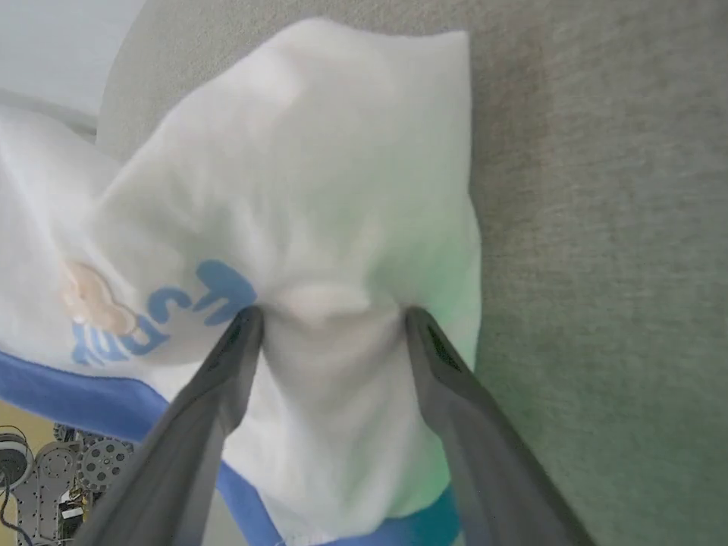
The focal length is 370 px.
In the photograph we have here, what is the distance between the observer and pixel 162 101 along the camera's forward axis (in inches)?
12.44

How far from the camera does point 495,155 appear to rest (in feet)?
0.34

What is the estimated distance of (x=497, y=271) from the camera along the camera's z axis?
0.10 metres

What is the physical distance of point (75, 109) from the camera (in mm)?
807
